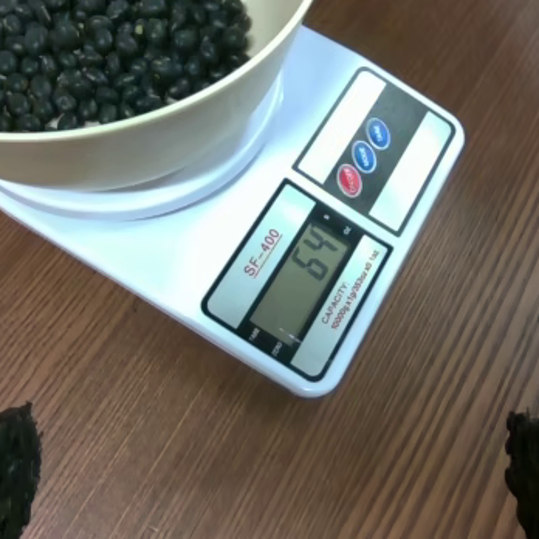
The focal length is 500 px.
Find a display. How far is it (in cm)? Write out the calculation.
Pixel: (291, 298)
Endpoints: (271, 334), (330, 234)
Span in the image = √((330 − 271)² + (334 − 234)²) = 116 px
Actual span ≈ 4.9 cm
Distance = focal length × actual span ÷ span in the image = 500 × 4.9 ÷ 116 = 21.1 cm
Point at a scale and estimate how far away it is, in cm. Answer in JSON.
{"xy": [260, 242], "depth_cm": 20.7}
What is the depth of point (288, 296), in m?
0.203
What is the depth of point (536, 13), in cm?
29.4
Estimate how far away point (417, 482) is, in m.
0.204
